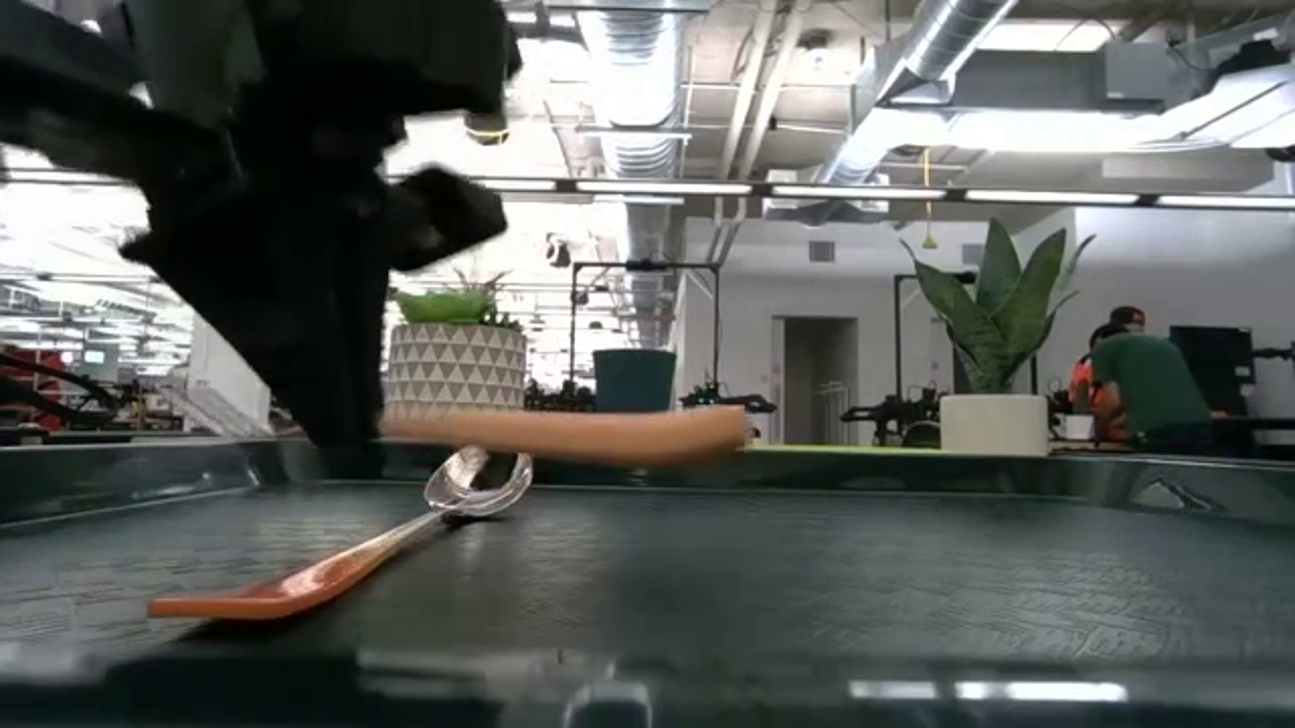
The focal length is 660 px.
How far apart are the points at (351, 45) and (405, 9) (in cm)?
1.7
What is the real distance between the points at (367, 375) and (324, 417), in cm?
1.8
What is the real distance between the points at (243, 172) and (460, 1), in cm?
7.3
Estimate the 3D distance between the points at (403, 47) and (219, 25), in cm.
5.5
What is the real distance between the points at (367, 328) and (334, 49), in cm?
8.1
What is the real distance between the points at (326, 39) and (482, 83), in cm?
4.1
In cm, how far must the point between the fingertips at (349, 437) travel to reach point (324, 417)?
1.0
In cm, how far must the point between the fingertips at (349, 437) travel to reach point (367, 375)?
2.0
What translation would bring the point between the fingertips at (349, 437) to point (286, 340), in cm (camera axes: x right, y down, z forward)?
-1.3, -2.9, -1.1
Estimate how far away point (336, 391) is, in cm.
19.4
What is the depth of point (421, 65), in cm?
18.0
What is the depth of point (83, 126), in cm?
15.3
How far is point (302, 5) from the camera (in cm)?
17.4
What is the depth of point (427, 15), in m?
0.169
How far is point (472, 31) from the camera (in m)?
0.186
